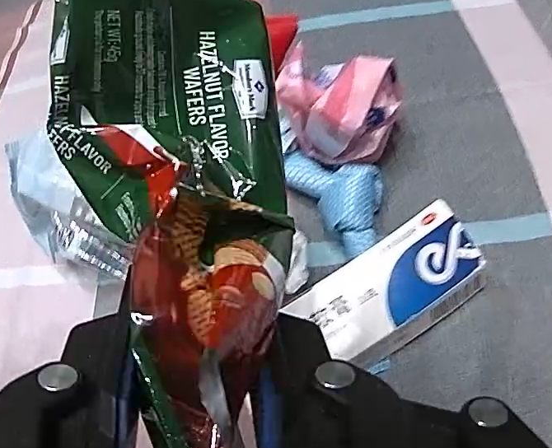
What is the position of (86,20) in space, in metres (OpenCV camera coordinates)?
(-0.044, -0.047, 0.106)

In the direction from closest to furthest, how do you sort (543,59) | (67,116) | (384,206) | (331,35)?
(67,116) → (384,206) → (543,59) → (331,35)

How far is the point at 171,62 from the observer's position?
0.378ft

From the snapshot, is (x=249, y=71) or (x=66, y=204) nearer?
(x=249, y=71)

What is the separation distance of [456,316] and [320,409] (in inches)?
7.74

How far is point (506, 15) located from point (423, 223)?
0.767 feet

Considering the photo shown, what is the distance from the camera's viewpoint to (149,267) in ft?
0.295

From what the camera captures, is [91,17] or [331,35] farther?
[331,35]

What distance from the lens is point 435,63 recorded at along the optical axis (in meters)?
0.350

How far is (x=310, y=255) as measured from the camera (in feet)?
0.954

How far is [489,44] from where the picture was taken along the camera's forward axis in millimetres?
350

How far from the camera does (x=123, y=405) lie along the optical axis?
0.079m

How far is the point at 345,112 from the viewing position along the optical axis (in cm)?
26.2

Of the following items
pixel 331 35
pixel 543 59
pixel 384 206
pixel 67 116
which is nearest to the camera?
pixel 67 116

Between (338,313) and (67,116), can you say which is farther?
(338,313)

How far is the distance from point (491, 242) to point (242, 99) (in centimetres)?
20.8

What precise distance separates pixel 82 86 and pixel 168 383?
0.068 m

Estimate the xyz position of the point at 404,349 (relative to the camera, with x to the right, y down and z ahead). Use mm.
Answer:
(68, 66, 254)

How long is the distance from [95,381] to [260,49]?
0.291 ft

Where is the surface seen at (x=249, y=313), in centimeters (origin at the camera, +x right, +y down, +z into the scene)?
(-0.5, 1.7, 9.3)

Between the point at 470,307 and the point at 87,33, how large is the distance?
230 mm

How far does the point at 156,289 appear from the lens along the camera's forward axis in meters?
0.089

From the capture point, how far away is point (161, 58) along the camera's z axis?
4.51 inches
